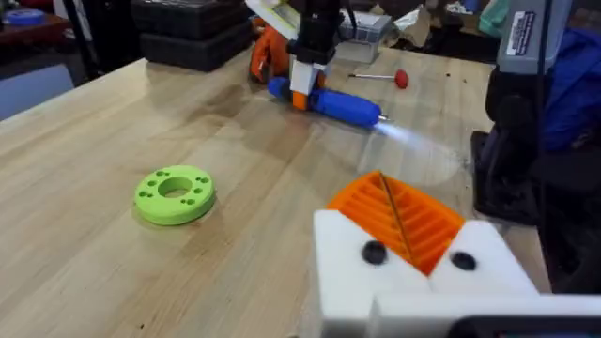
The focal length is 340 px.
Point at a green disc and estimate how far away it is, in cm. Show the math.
Position in the image: (174, 198)
Edge pixels: (135, 205), (213, 185)
Size in pixels = sqrt((213 - 135)^2 + (205 - 185)^2) = 81 px
Actual size ≈ 8.7 cm
Depth = focal length * actual size / size in pixels = 340 * 8.7 / 81 = 36.5 cm
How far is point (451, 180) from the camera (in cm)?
47.1
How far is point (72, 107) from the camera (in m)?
0.579
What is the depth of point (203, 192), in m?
0.395
